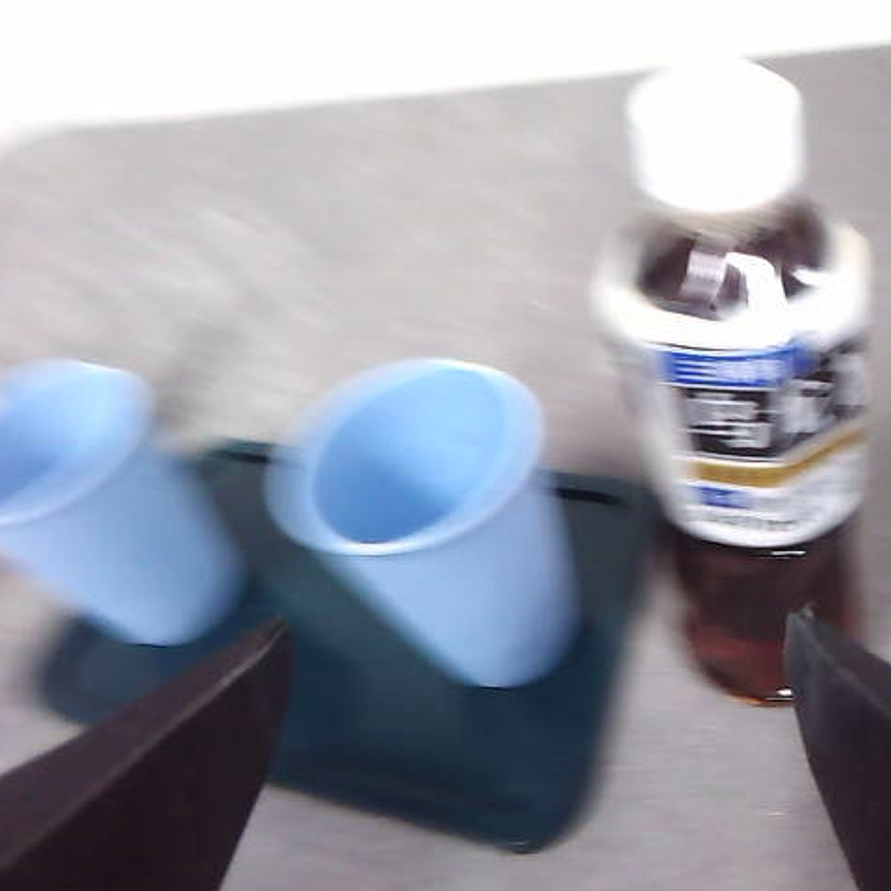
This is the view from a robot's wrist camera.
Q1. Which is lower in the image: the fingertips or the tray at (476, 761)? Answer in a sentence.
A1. The tray at (476, 761) is lower in the image.

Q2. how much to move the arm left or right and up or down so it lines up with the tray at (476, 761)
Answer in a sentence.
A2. The end effector points straight at the tray at (476, 761) after shifting 2.3 centimetres to the left and 14.8 centimetres down.

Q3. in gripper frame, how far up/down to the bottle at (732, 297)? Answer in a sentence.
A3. The gripper's vertical error to the bottle at (732, 297), expressed in its own frame, is 3.6 centimetres up.

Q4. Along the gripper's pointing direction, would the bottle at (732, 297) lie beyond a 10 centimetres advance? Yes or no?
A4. No

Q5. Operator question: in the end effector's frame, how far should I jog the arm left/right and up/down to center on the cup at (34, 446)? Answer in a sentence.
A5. The alignment correction needed for the cup at (34, 446) in the tool frame is 21.4 centimetres to the left and 5.8 centimetres down.

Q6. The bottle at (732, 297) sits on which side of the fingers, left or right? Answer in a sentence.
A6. For alignment with the bottle at (732, 297), the direction of travel is right.

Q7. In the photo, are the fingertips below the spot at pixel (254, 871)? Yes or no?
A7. No.

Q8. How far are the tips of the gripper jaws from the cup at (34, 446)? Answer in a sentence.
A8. The Euclidean distance from the gripper fingertips to the cup at (34, 446) is 31.8 centimetres.

